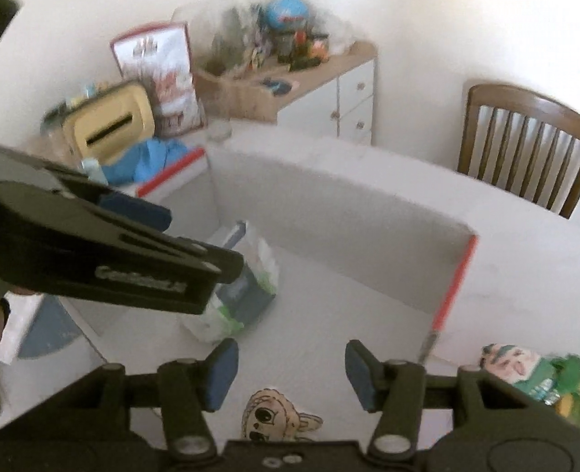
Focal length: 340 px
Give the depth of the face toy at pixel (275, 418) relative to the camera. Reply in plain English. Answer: The face toy at pixel (275, 418) is at a depth of 19.0 centimeters.
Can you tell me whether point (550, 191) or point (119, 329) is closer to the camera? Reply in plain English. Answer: Looking at point (550, 191) and point (119, 329), what sits nearer the lens is point (119, 329).
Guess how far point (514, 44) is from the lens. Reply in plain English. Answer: Looking through the camera, point (514, 44) is about 70.5 centimeters away.
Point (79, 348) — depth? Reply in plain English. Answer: The z-distance from the camera to point (79, 348) is 28.6 centimeters.
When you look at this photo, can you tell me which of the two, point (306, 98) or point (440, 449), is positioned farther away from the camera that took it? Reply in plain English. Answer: Between point (306, 98) and point (440, 449), the more distant from the lens is point (306, 98).
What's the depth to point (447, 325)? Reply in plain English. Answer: Looking through the camera, point (447, 325) is about 27.8 centimeters away.
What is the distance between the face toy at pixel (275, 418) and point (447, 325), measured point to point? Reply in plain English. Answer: Going straight from the face toy at pixel (275, 418) to point (447, 325) covers 18.1 centimeters.
